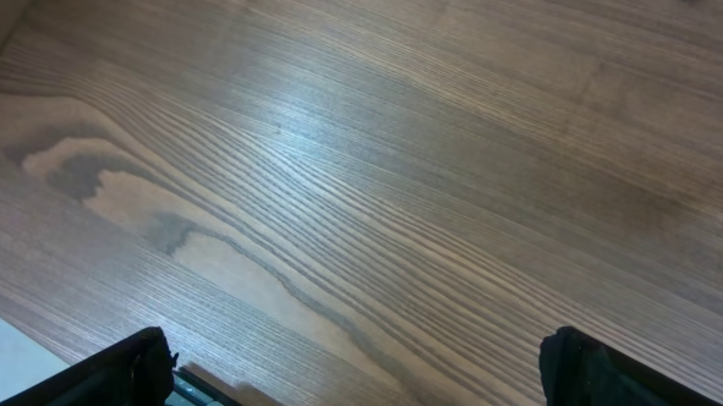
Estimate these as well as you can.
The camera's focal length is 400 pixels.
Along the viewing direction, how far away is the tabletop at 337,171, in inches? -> 16
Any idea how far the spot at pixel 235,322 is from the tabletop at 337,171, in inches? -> 7
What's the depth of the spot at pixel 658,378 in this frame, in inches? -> 3
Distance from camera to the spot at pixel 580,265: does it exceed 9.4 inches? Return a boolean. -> true
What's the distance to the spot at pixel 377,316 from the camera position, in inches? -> 15
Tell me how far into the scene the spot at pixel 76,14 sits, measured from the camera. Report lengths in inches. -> 19
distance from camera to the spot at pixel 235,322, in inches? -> 15
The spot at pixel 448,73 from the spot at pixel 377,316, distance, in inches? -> 10
